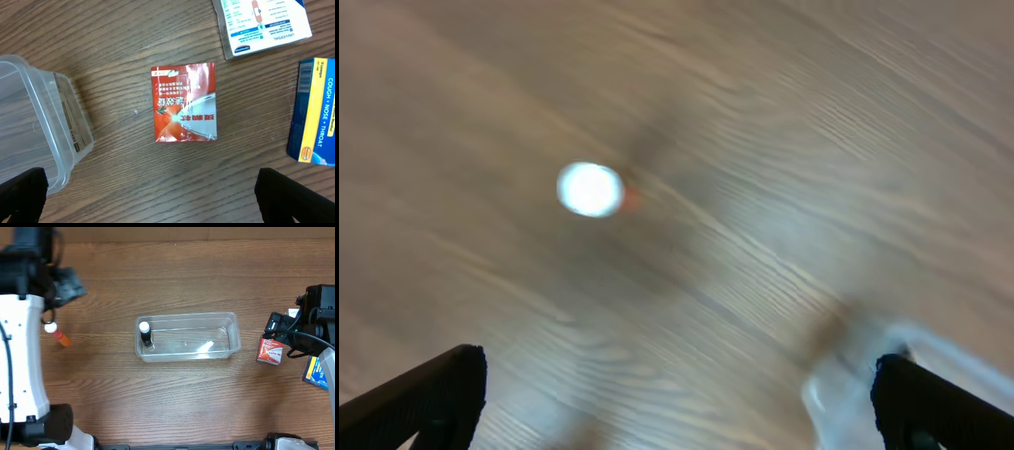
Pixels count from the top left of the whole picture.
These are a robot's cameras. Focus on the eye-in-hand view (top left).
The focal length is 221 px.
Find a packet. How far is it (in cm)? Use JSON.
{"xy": [184, 102], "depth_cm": 24.5}
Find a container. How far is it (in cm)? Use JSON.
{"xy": [65, 131], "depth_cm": 22.0}
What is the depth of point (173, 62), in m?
0.274
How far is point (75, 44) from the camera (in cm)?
28.9
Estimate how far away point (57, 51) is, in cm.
29.3
